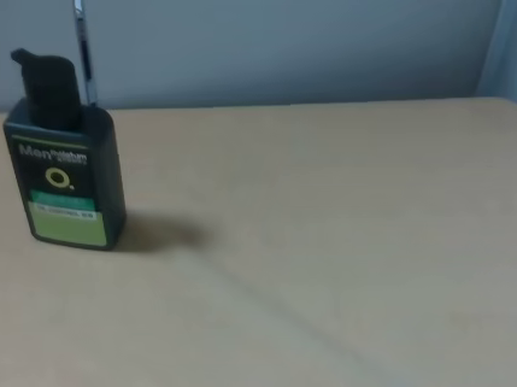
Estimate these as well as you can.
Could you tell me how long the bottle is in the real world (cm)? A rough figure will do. about 13 centimeters
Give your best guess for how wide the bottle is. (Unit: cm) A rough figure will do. about 7 centimeters
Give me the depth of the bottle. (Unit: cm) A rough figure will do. about 47 centimeters
